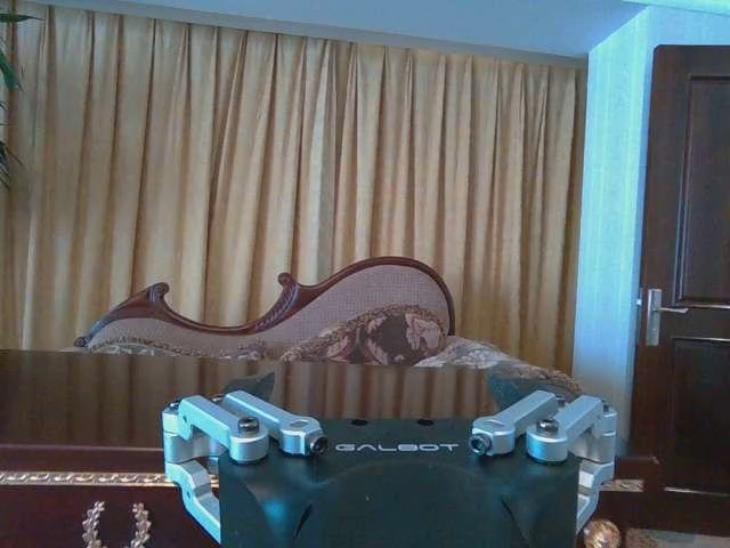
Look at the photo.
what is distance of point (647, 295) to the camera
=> 6.1 feet
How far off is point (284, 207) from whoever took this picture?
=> 8.5 feet
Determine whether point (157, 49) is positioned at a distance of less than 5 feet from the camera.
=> nope
